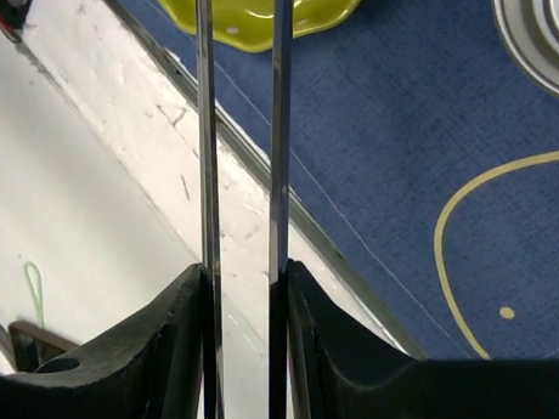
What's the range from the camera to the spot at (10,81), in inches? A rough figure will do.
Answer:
17
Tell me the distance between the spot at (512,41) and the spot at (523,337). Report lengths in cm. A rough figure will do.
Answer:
15
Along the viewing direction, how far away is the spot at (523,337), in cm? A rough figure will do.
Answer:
24
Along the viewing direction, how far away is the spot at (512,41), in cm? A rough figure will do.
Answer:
16
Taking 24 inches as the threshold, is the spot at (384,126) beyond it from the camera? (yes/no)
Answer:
no
